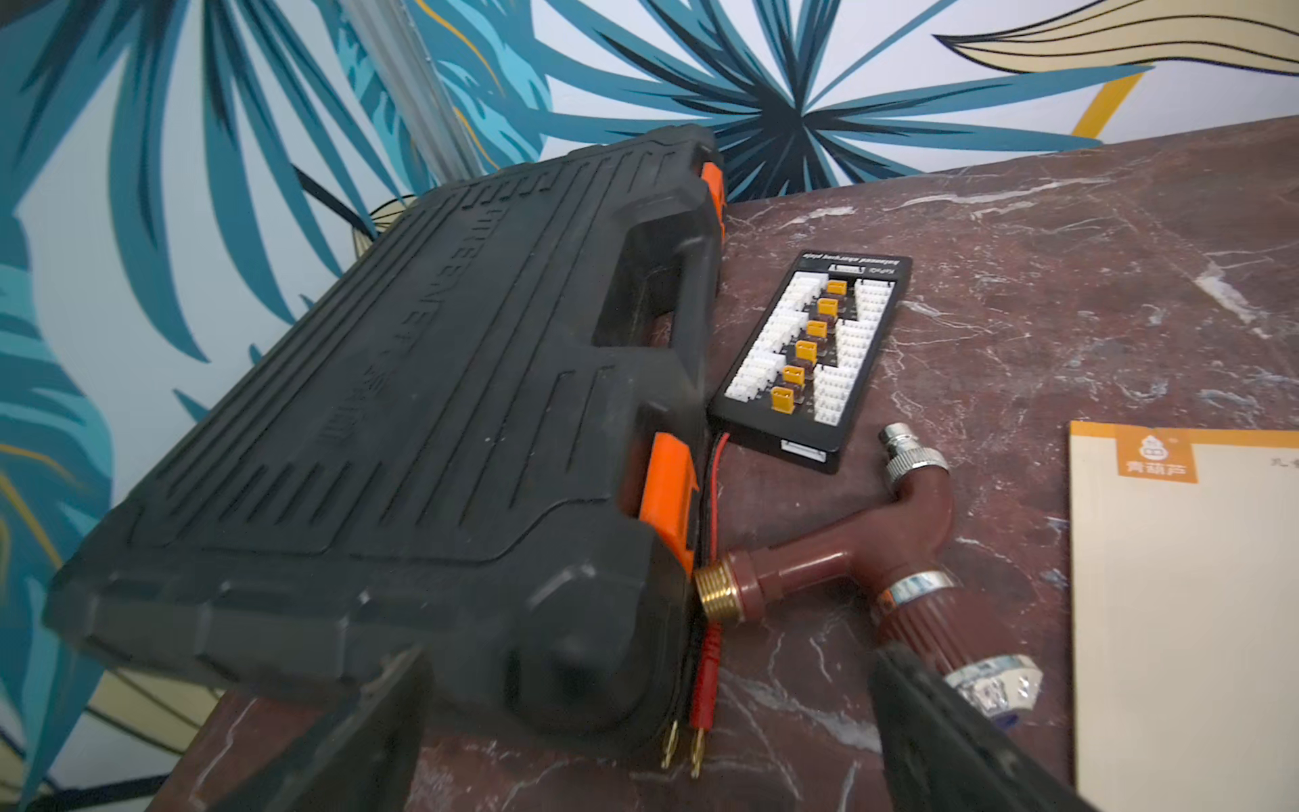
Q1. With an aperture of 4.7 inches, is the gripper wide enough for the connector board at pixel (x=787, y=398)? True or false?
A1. true

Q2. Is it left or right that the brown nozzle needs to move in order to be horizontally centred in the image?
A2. left

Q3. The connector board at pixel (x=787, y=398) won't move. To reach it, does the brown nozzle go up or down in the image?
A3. up

